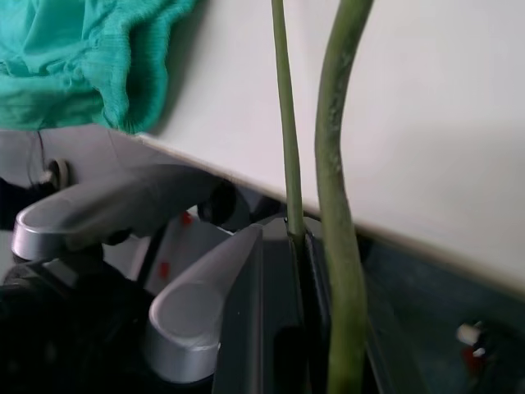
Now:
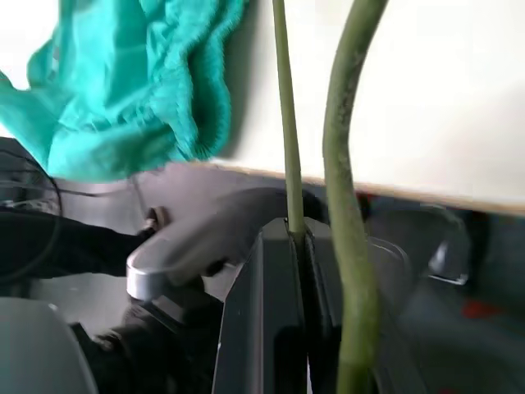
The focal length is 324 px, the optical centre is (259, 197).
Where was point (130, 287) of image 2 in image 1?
[16, 245]
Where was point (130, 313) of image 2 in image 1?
[13, 273]
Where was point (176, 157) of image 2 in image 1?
[100, 121]
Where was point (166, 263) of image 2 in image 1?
[64, 225]
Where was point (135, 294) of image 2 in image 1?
[23, 253]
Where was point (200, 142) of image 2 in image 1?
[129, 115]
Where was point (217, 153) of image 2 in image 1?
[145, 129]
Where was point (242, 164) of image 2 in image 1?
[167, 144]
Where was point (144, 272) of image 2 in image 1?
[37, 232]
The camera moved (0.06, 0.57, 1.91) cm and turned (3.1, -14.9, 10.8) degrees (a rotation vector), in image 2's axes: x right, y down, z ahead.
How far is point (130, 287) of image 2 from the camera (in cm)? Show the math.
In image 1: (16, 245)
Lens distortion: small
Without the rotation = (16, 245) rotated by (-3.1, 14.9, -10.8) degrees = (138, 287)
Shift in x = 138 - 130 = 8 px, too small to triangulate
Estimated depth: about 38.5 cm
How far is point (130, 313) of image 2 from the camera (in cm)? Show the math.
In image 1: (13, 273)
Lens distortion: small
Without the rotation = (13, 273) rotated by (-3.1, 14.9, -10.8) degrees = (140, 312)
Shift in x = 140 - 130 = 10 px
Pixels from centre = 140 - 259 = -119 px
Depth = (focal length * move right - pixels from centre * move ahead) / shift = (324 * 0.06 - (-119) * 1.91) / 10 = (19.44 - (-227.29)) / 10 = 246.73 / 10 = 24.7 cm
